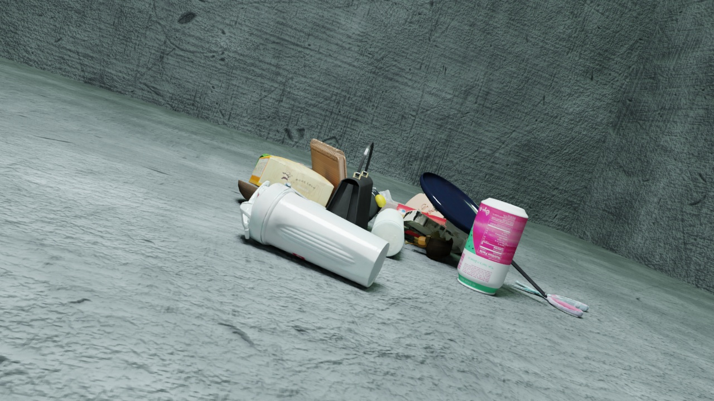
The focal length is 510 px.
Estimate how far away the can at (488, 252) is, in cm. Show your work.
Edges: (506, 203), (475, 290)
Physical size across the view ~ 17.4 cm
Size in the image = sqrt((506 - 475)**2 + (290 - 203)**2) = 92 px
Depth = focal length * physical size / size in the image = 510 * 17.4 / 92 = 96.5 cm
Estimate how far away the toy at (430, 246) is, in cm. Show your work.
Edges: (404, 230), (450, 254)
Physical size across the view ~ 11.0 cm
Size in the image = sqrt((450 - 404)**2 + (254 - 230)**2) = 52 px
Depth = focal length * physical size / size in the image = 510 * 11.0 / 52 = 107.9 cm
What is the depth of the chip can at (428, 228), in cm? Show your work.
Edges: (397, 210), (467, 235)
Physical size across the view ~ 18.8 cm
Size in the image = sqrt((467 - 397)**2 + (235 - 210)**2) = 74 px
Depth = focal length * physical size / size in the image = 510 * 18.8 / 74 = 129.6 cm
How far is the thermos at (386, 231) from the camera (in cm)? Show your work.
Edges: (388, 208), (388, 257)
Physical size across the view ~ 10.1 cm
Size in the image = 257 - 208 = 49 px
Depth = focal length * physical size / size in the image = 510 * 10.1 / 49 = 105.1 cm
